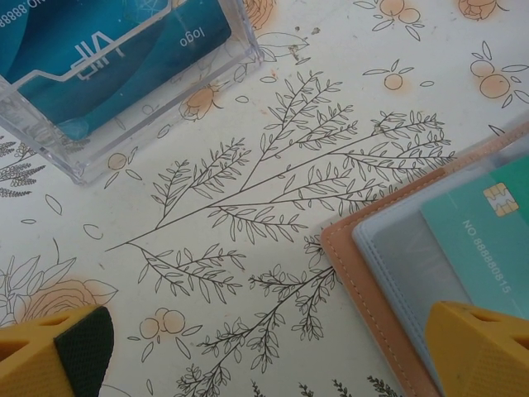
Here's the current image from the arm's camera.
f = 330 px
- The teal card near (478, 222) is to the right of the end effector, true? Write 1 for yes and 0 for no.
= 1
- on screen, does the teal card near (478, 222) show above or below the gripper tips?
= above
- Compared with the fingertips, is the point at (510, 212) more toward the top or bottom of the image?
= top
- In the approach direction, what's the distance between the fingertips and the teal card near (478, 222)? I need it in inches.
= 1.4
